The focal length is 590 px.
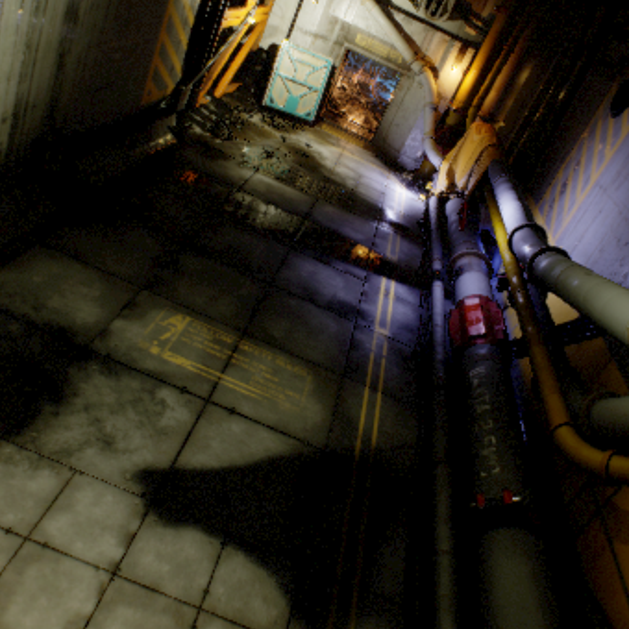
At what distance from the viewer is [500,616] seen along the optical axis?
5478 mm

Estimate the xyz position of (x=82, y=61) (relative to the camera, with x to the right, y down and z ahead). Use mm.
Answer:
(-3234, -3597, 8236)

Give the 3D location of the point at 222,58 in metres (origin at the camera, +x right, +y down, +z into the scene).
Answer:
(-2.30, -6.65, 14.78)

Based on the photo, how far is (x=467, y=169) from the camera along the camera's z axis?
1492cm

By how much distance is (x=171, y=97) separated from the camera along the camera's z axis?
1218 cm

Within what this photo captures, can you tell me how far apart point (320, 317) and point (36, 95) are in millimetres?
4990

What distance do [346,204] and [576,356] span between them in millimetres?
6907

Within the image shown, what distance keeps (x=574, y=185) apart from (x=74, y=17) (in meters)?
8.97

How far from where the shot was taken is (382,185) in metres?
15.9

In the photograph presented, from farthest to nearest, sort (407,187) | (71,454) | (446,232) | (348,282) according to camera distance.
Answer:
(407,187)
(446,232)
(348,282)
(71,454)

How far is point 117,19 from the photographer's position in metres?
8.57

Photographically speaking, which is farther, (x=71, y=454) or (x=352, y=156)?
(x=352, y=156)

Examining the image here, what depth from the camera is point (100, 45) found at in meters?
8.49

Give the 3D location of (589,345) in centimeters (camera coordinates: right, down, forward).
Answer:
(392, 39, 822)

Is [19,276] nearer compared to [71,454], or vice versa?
[71,454]

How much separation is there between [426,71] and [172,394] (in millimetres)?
13387

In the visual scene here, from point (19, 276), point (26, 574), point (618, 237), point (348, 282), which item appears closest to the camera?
point (26, 574)

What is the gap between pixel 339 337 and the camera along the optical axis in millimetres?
9141

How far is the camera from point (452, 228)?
13.8 metres

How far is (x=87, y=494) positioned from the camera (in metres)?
5.60

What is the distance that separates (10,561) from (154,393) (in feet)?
7.35

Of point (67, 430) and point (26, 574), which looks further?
point (67, 430)

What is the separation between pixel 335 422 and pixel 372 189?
30.1 ft
